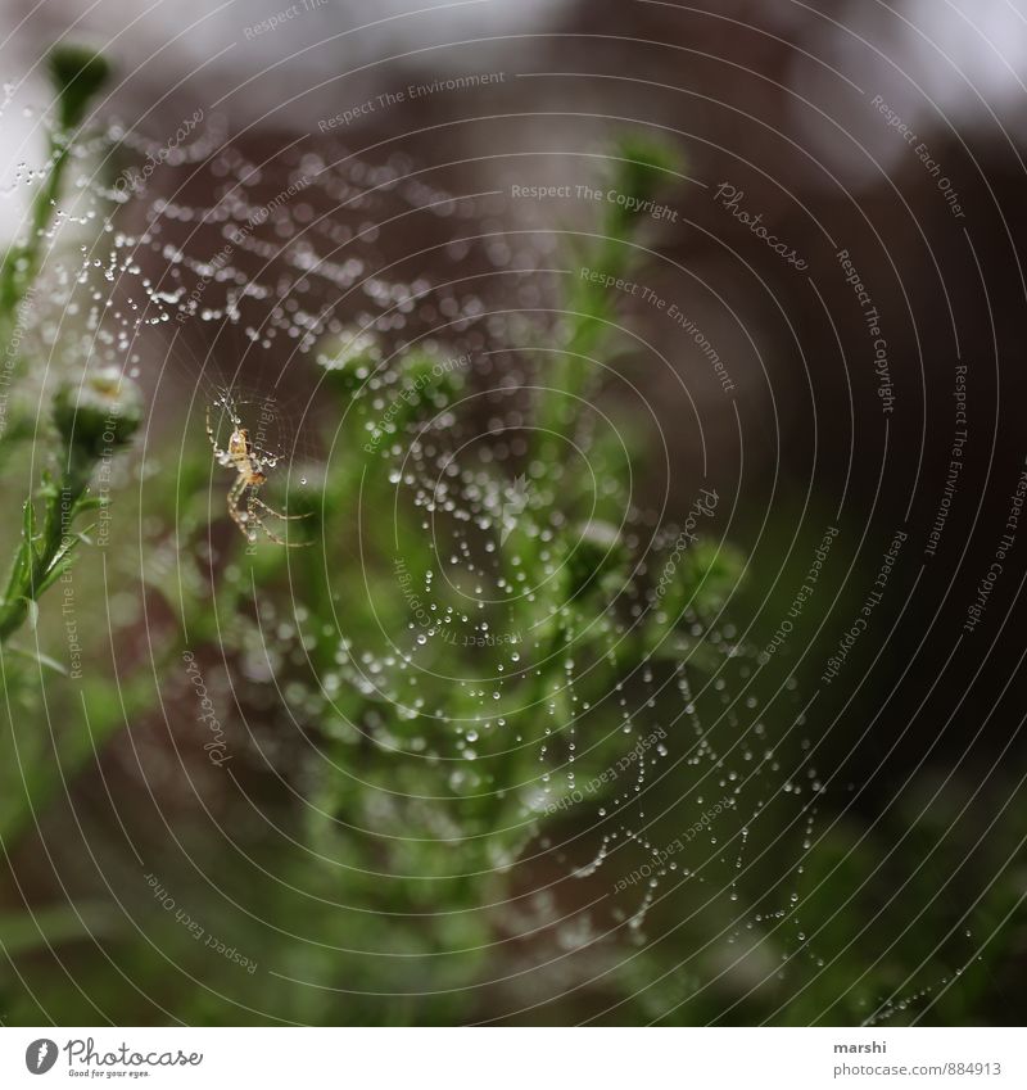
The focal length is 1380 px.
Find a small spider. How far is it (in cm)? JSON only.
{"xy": [248, 482], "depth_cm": 15.7}
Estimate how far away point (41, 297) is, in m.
0.155
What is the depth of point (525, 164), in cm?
18.9
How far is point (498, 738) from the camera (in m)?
0.158
